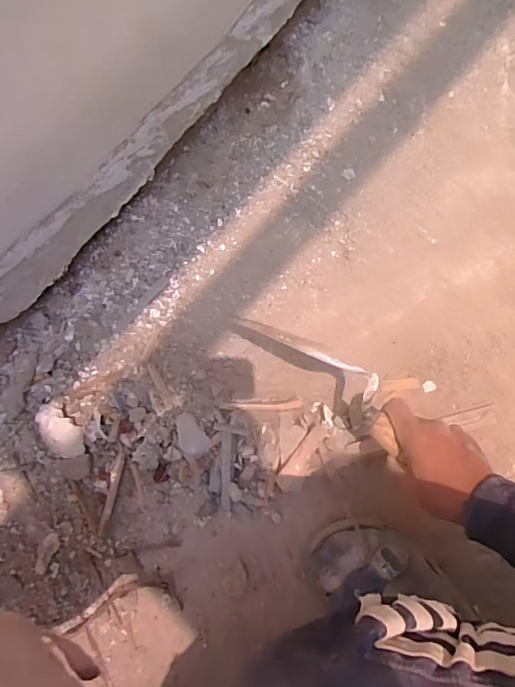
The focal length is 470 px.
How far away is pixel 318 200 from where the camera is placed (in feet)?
2.064

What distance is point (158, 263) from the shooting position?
24.94 inches

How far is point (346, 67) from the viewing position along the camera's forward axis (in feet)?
2.159

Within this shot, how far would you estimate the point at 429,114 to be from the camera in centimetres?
63.9

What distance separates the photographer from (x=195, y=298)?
0.624 meters

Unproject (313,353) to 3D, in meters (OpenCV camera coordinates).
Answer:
(0.055, 0.010, 0.465)

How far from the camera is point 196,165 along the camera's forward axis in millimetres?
655

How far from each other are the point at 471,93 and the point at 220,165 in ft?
1.170

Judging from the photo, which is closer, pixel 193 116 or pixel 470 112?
pixel 193 116

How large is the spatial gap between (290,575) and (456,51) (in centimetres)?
73.3

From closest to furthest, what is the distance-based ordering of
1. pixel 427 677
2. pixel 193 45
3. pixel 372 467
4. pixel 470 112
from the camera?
pixel 427 677 → pixel 193 45 → pixel 372 467 → pixel 470 112

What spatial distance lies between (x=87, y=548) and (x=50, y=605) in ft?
0.266

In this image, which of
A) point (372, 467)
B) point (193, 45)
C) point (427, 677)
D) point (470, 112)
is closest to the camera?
point (427, 677)

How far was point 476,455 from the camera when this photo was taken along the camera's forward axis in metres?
0.431

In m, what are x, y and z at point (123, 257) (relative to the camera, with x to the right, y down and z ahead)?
(-0.184, -0.118, 0.645)

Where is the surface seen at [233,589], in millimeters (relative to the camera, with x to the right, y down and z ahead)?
(-29, 299, 564)

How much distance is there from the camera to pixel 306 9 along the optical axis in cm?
67.1

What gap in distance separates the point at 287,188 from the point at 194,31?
216 mm

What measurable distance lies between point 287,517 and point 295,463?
8.8 centimetres

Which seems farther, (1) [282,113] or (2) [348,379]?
(1) [282,113]

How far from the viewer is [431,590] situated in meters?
0.508

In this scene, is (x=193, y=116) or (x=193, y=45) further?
(x=193, y=116)

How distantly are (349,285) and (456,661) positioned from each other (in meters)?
0.461
